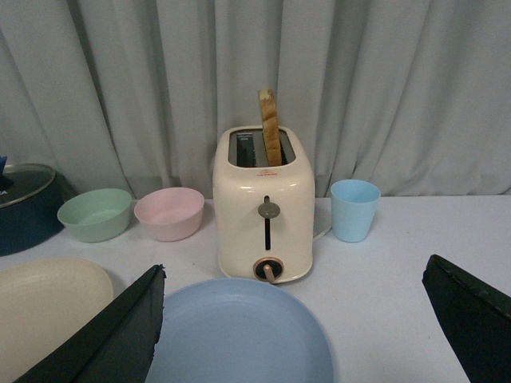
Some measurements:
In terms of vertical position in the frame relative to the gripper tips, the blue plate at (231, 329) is further down.
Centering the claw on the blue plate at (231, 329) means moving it 3.7 cm left and 25.3 cm down.
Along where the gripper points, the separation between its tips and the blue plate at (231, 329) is 16.8 cm.
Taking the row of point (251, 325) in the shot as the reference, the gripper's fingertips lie above it.
